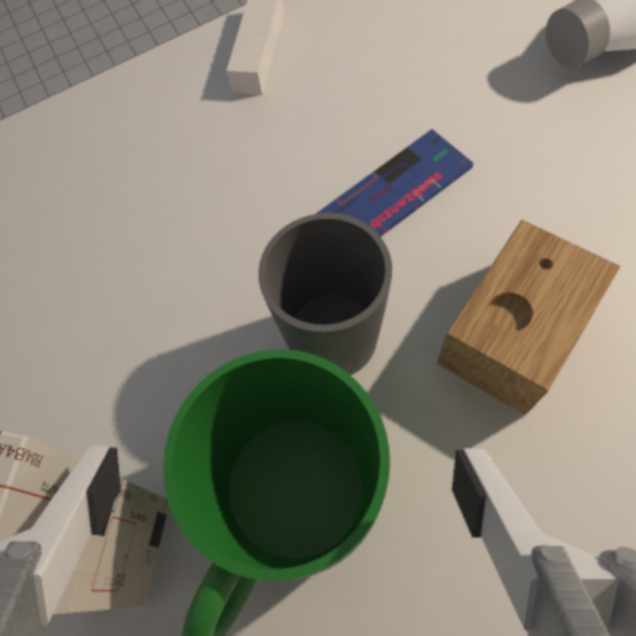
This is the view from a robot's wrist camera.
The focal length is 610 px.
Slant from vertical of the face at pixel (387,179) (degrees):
90
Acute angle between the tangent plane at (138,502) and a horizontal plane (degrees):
90
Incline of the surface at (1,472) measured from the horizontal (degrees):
1
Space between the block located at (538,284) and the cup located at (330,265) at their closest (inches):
1.0
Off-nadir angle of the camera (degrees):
24
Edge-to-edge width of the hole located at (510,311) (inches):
0.7
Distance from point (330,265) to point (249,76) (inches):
5.5
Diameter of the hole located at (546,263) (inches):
0.2
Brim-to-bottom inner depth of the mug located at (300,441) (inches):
2.6
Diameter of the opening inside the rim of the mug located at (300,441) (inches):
2.7
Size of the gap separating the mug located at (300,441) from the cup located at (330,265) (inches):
0.4
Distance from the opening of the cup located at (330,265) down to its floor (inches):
2.3
